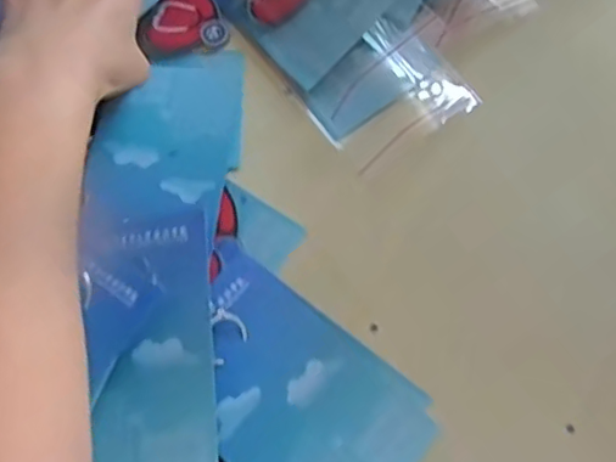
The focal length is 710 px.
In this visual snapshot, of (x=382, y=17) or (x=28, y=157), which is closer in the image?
(x=28, y=157)

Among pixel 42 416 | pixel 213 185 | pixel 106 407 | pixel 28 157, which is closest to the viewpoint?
pixel 42 416

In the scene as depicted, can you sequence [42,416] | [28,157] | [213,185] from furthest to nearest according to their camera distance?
[213,185] → [28,157] → [42,416]

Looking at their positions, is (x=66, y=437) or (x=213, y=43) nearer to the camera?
(x=66, y=437)

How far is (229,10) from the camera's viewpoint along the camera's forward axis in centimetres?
43.3

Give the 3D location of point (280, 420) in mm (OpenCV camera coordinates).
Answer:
(-13, 90, 357)

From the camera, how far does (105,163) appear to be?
0.400m

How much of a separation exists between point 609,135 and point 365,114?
0.147m

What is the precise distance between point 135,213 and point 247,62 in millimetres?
115

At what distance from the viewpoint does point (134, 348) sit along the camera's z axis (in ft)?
1.175

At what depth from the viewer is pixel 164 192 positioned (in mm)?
394

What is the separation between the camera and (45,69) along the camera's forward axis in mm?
307

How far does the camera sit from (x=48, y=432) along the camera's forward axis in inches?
9.88

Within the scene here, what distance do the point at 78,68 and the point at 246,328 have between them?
15.1cm

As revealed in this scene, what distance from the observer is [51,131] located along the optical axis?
0.300 m

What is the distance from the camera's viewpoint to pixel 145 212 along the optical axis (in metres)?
0.386

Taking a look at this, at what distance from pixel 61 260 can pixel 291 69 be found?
193 mm

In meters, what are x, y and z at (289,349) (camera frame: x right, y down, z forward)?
(-0.009, 0.059, 0.369)

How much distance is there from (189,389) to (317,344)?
67 millimetres

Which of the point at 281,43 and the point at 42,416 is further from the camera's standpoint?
the point at 281,43

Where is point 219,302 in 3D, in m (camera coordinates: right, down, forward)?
(-0.045, 0.035, 0.369)

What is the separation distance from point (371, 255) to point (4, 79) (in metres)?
0.212

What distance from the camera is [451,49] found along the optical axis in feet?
1.364
